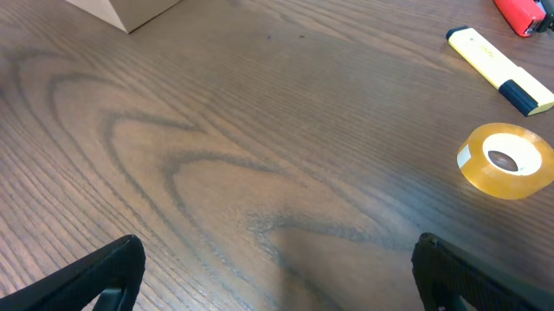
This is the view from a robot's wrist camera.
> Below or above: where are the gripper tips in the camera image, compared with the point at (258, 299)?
Above
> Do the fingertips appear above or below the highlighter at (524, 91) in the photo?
Below
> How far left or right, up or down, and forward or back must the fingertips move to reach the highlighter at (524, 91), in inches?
Right 8 inches, up 1 inch, forward 6 inches
